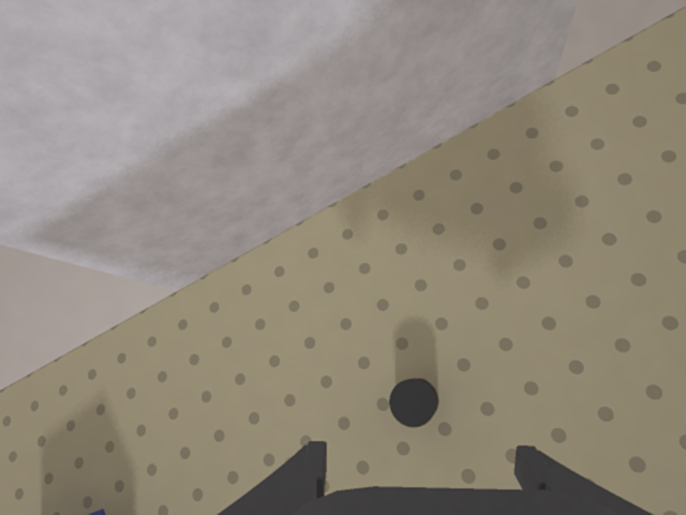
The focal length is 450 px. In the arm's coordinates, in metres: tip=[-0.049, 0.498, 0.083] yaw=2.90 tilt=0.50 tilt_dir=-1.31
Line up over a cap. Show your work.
Cap: pixel (414, 402)
Where the gripper would land: (434, 431)
Offset right in the image ≈ -0.008 m
Offset up in the image ≈ 0.015 m
Image right, in the arm's axes = (cos(yaw), sin(yaw)) = (cos(2.90), sin(2.90)) = (-0.971, 0.239)
Image up, in the arm's axes = (-sin(yaw), cos(yaw)) = (-0.239, -0.971)
Move = offset right · image right + offset up · image up = -0.008 · (-0.971, 0.239) + 0.015 · (-0.239, -0.971) = (0.004, -0.016) m
Target = tip + move = (-0.049, 0.498) + (0.004, -0.016) = (-0.045, 0.482) m
Distance to move = √(0.004² + (-0.016)²) = 0.016 m
Lined up already (within 0.02 m)? 0.016 < 0.02, so yes
